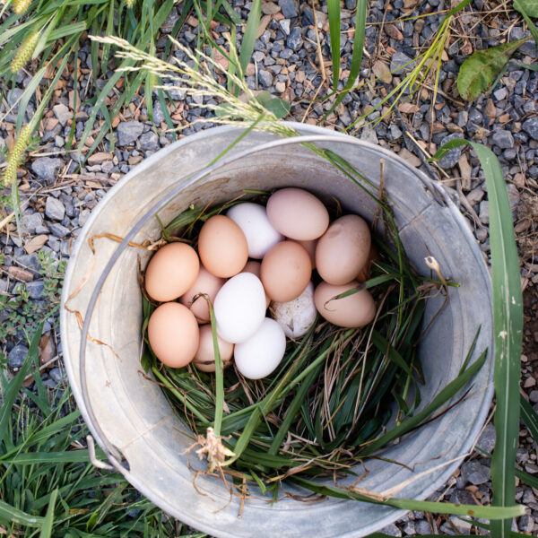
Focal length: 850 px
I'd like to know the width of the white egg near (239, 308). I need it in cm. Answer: Somewhere near 4.1 cm.
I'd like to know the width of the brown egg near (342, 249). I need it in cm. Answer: Somewhere near 4.1 cm.
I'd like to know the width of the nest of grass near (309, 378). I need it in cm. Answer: Somewhere near 25.4 cm.
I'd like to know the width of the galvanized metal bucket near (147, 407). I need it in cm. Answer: Somewhere near 31.7 cm.
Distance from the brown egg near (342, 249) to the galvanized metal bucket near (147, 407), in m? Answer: Straight line: 0.197 m.
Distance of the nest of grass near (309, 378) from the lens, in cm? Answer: I'd say 70.5 cm.
